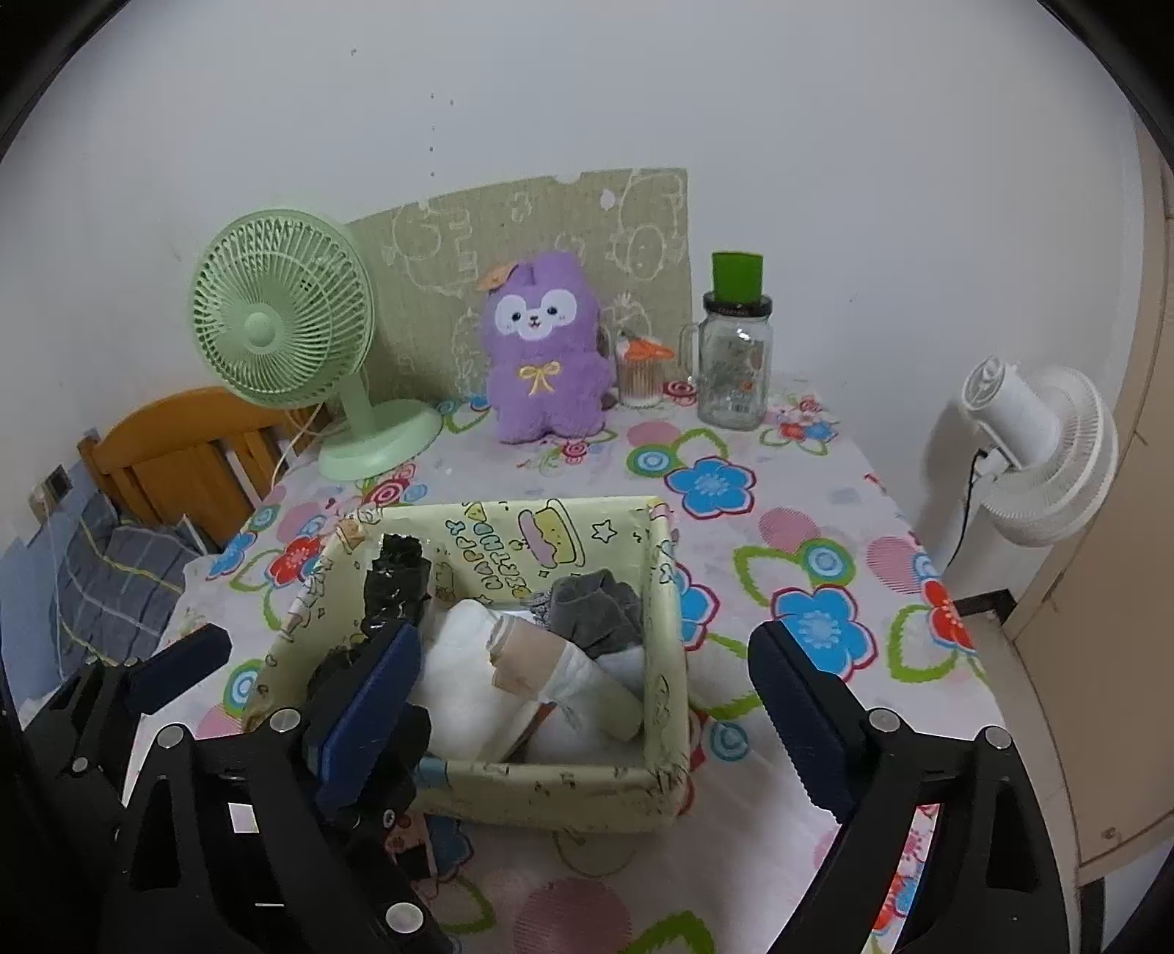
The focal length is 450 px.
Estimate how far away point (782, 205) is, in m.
0.425
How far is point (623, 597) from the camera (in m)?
0.242
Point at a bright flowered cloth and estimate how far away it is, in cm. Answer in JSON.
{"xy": [789, 528], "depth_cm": 34.2}
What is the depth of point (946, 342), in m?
0.496
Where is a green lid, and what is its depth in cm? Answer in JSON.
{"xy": [735, 269], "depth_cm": 37.2}
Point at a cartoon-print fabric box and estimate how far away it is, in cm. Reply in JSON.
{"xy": [499, 551], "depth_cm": 26.3}
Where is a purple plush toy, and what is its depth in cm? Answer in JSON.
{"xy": [548, 372], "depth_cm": 45.3}
